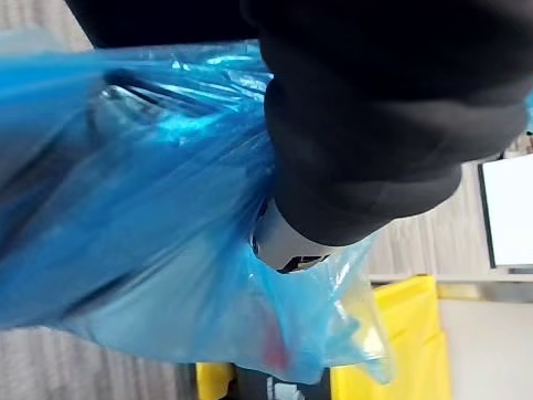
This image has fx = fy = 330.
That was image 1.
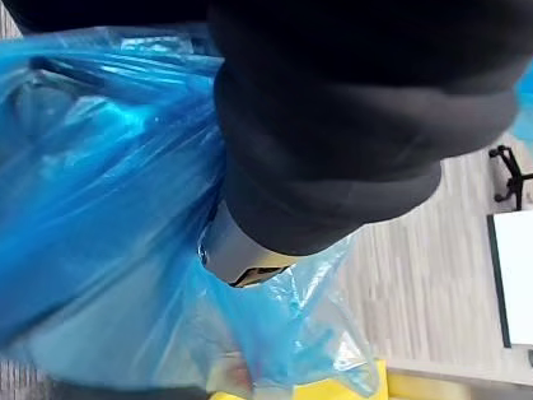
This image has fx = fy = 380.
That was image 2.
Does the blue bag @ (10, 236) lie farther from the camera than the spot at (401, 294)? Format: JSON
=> {"value": false}
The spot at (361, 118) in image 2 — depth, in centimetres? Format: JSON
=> {"value_cm": 5.6}
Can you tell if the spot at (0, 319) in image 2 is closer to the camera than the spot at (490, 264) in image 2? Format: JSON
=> {"value": true}
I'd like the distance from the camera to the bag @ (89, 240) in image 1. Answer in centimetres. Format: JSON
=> {"value_cm": 12.3}
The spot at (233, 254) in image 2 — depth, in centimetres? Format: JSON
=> {"value_cm": 9.1}
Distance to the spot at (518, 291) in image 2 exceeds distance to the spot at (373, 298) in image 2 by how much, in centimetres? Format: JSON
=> {"value_cm": 100.3}
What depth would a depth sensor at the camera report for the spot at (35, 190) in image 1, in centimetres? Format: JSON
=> {"value_cm": 12.2}
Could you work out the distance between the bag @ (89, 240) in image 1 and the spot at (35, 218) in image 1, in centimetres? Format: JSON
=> {"value_cm": 1.9}
